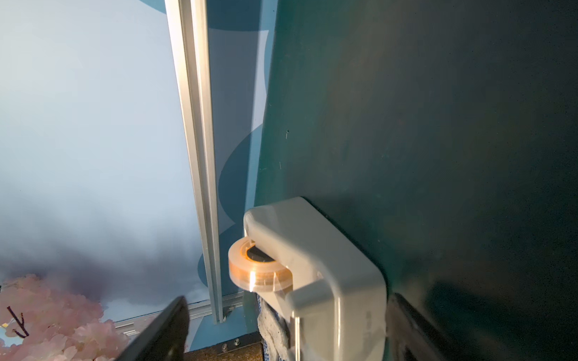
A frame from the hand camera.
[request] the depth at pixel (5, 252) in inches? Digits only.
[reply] 14.7
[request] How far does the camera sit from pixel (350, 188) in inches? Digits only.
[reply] 5.4
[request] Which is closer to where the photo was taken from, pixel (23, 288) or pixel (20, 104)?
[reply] pixel (20, 104)
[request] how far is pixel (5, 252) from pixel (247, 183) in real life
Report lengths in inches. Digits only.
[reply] 16.1
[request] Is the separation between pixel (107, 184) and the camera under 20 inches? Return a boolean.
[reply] true
